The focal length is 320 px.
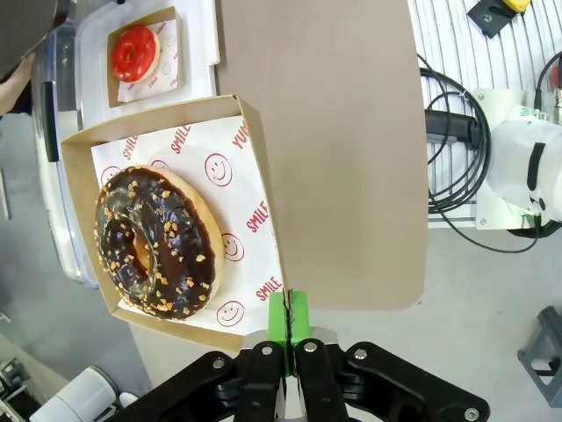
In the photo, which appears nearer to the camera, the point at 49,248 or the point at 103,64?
the point at 103,64

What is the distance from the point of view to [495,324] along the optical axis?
1.211 metres

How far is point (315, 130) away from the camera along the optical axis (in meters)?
0.394

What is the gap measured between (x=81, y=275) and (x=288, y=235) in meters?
0.284

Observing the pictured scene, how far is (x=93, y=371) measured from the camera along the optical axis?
2.323 m

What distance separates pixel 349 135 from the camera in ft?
1.258

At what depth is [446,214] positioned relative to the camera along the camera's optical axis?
1.601 feet

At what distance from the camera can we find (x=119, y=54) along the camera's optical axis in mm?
405

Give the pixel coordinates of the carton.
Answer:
(262,188)

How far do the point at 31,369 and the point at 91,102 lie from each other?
5.049 m

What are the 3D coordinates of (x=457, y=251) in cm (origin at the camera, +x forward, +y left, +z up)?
(119.5, -74.6, -15.0)

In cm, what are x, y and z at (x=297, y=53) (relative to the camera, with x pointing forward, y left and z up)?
(37.4, -2.2, 20.9)

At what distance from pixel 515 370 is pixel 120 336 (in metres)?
2.615

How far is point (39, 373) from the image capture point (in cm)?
316.0

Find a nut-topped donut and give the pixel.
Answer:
(156, 242)

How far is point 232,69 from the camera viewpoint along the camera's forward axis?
1.325 ft

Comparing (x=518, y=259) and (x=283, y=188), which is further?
(x=518, y=259)

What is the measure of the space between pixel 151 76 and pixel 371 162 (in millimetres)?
346

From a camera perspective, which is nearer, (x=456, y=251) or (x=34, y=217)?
(x=456, y=251)
